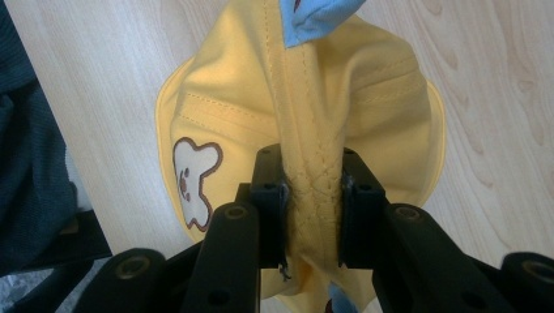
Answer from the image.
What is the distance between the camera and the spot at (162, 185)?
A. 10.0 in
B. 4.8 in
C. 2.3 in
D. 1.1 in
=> A
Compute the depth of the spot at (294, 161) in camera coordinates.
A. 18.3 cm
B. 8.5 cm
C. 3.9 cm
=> B
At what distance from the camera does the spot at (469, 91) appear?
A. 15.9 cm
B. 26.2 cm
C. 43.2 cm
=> B
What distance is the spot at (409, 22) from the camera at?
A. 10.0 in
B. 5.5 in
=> A
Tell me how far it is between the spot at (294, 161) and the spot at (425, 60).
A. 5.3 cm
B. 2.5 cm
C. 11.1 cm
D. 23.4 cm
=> D
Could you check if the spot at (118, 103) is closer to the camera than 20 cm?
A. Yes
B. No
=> B
